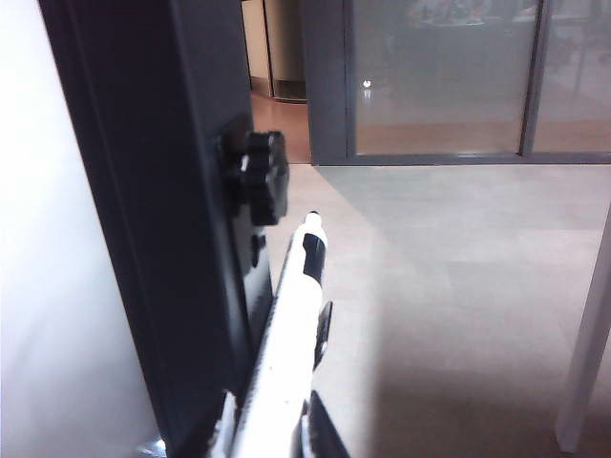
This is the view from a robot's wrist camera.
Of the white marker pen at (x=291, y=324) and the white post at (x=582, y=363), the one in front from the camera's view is the white marker pen.
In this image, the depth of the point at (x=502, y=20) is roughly 8.1 ft.
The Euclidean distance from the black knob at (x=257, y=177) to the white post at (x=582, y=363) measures 3.6 ft.
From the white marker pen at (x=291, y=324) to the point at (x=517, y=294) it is 5.6 ft.
